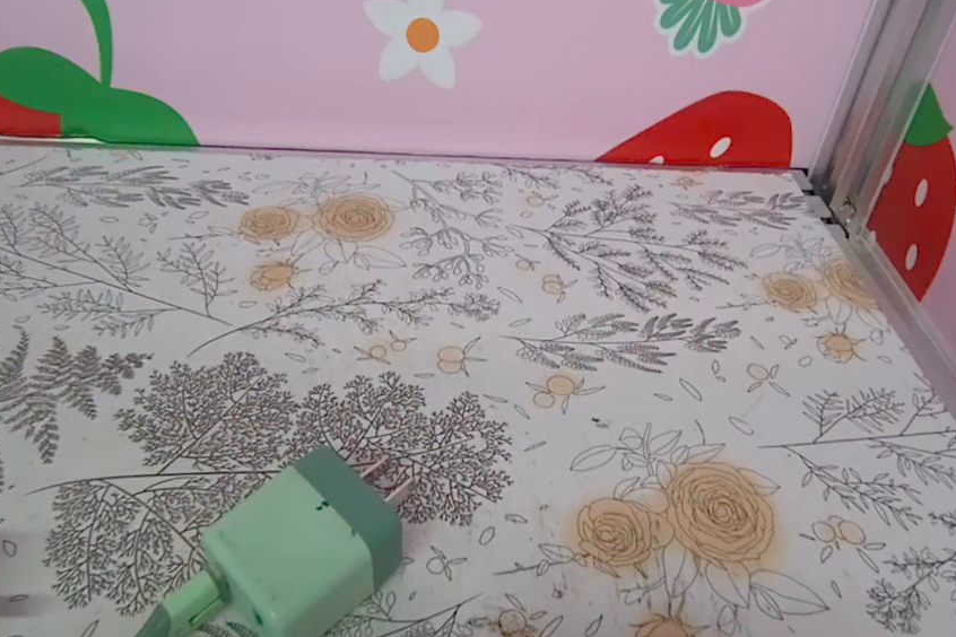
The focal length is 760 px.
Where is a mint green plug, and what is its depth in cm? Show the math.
Location: (304, 551)
Edges: (254, 494), (351, 609)
Apparent size = √((351 − 254)² + (609 − 494)²) = 150 px
Physical size ≈ 4.4 cm
Distance = focal length × physical size / apparent size = 760 × 4.4 / 150 = 22.3 cm
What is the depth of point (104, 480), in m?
0.263
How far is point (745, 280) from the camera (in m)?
0.388
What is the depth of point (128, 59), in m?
0.423
